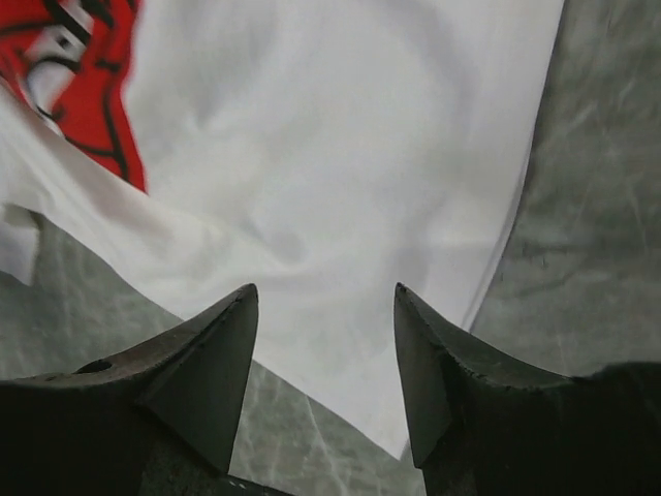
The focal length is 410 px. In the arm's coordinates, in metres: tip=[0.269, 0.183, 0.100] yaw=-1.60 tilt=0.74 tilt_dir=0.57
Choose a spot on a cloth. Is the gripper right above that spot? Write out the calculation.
Cloth: pixel (322, 152)
Going straight down, the gripper lands at: (403, 239)
Error right in the image ≈ -0.048 m
Error up in the image ≈ 0.046 m
Image right, in the arm's axes = (cos(yaw), sin(yaw)) = (cos(-1.60), sin(-1.60)) = (-0.029, -1.000)
Image up, in the arm's axes = (-sin(yaw), cos(yaw)) = (1.000, -0.029)
Move = error right × image right + error up × image up = -0.048 × (-0.029, -1.000) + 0.046 × (1.000, -0.029) = (0.047, 0.047) m
Goal = tip + move = (0.269, 0.183) + (0.047, 0.047) = (0.316, 0.230) m
Distance to move = √(0.047² + 0.047²) = 0.066 m
Lined up (within 0.02 m)? 0.066 ≥ 0.02, so no
